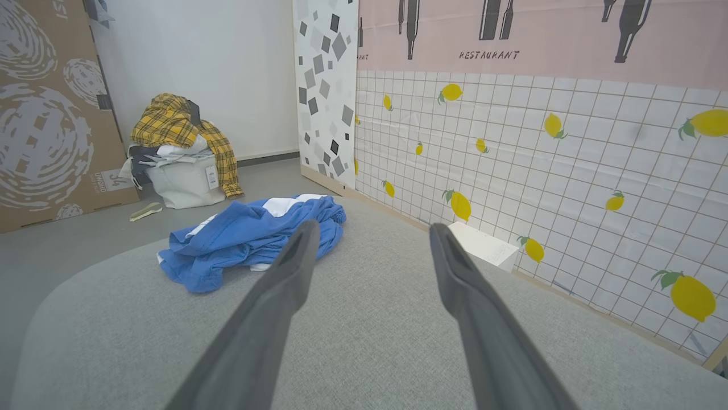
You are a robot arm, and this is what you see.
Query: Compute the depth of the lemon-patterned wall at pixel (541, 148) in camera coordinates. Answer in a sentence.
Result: Measured from the camera, the lemon-patterned wall at pixel (541, 148) is 0.729 meters away.
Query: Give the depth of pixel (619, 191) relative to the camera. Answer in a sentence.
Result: The camera sees pixel (619, 191) at a depth of 0.629 meters.
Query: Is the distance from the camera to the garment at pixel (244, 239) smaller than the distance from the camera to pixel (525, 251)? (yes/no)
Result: yes
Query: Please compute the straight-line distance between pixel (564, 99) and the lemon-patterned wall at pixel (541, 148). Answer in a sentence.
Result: The estimated distance from the lemon-patterned wall at pixel (541, 148) to pixel (564, 99) is 0.126 meters.
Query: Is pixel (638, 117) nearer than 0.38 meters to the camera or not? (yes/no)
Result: no
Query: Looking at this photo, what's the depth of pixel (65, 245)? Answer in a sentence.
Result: From the viewpoint of this photo, pixel (65, 245) is 1.070 meters away.
